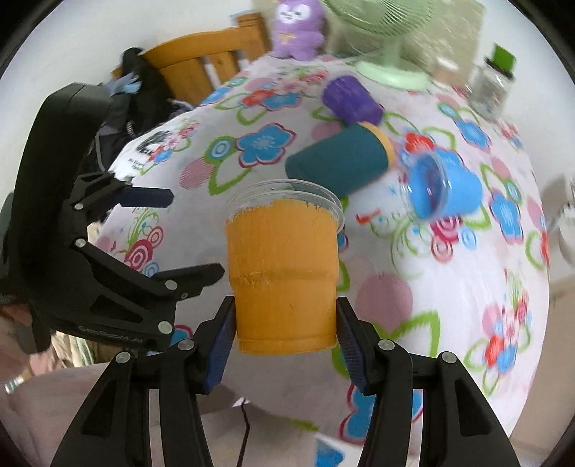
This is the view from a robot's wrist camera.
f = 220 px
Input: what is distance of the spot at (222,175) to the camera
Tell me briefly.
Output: Roughly 27.8 cm.
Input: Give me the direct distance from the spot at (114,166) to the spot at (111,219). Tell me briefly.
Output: It comes to 32.5 cm.
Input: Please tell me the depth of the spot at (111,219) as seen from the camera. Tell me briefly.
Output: About 29.3 cm.
